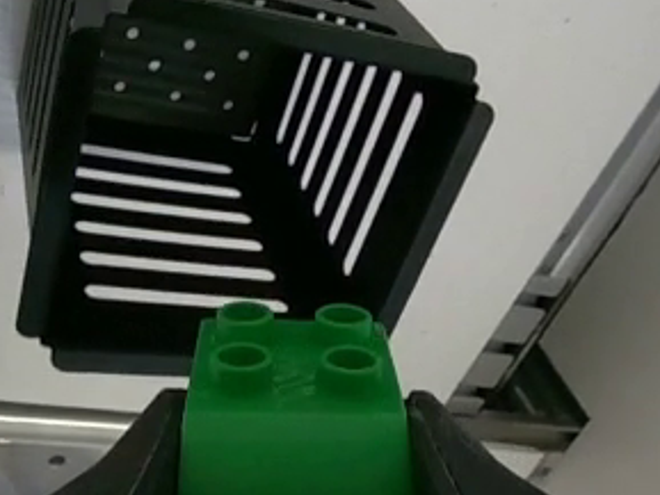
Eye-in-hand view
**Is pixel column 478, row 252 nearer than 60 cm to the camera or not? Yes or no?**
yes

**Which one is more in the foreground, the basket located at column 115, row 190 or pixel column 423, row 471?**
pixel column 423, row 471

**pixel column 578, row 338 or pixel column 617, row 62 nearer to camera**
pixel column 617, row 62

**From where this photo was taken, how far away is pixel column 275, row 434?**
11.9 cm

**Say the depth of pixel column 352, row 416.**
12.2 cm

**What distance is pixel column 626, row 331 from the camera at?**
42.0 cm

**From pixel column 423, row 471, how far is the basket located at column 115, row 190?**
15.6 cm

